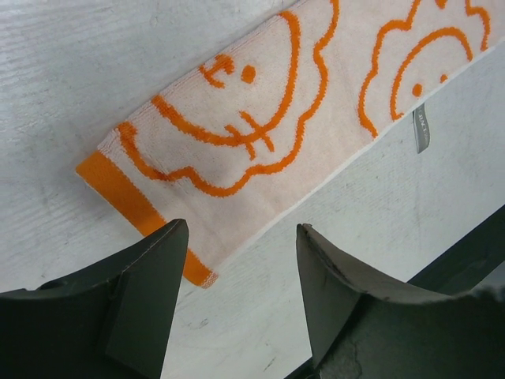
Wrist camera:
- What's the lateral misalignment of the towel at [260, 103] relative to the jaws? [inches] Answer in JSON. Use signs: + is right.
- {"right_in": 0.4}
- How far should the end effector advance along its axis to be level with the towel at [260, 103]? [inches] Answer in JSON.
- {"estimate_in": 3.5}
